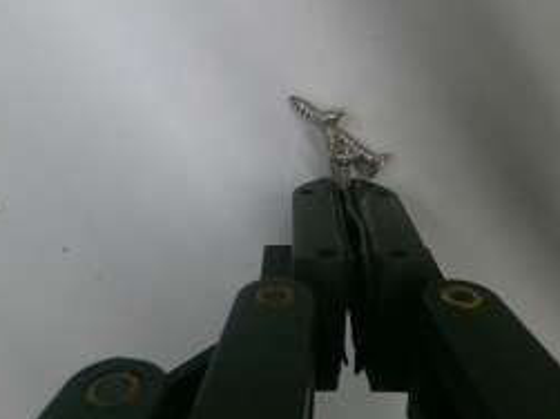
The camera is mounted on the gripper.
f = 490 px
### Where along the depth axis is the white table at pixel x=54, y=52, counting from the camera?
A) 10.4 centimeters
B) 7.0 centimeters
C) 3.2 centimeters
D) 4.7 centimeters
A

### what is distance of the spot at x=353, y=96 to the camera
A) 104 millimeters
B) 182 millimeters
A

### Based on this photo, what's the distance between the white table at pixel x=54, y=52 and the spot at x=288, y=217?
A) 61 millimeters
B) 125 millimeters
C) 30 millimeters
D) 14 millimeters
A

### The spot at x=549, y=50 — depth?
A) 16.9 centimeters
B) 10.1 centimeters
B

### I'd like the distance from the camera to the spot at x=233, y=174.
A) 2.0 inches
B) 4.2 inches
B

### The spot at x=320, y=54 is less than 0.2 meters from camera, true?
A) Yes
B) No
A

